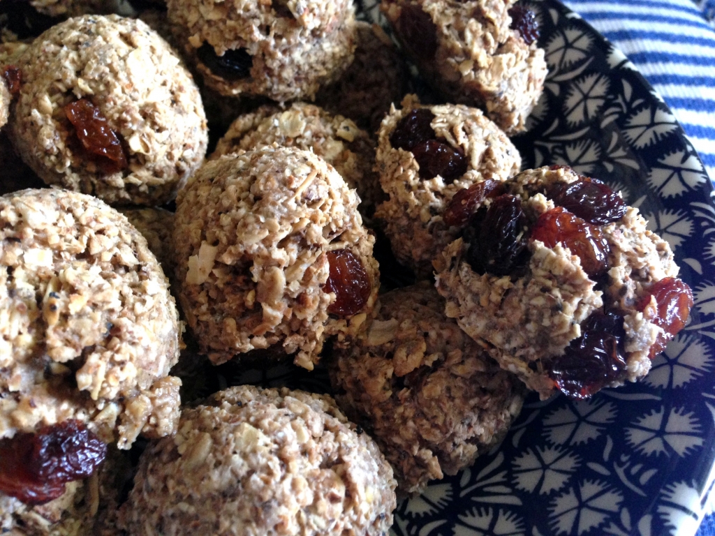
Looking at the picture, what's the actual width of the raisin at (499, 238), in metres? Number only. 0.009
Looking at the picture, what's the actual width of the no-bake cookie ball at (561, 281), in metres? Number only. 0.041
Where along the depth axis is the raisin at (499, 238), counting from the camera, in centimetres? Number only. 14.7
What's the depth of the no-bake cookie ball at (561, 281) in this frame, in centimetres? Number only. 14.3
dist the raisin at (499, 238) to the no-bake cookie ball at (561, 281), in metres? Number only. 0.012
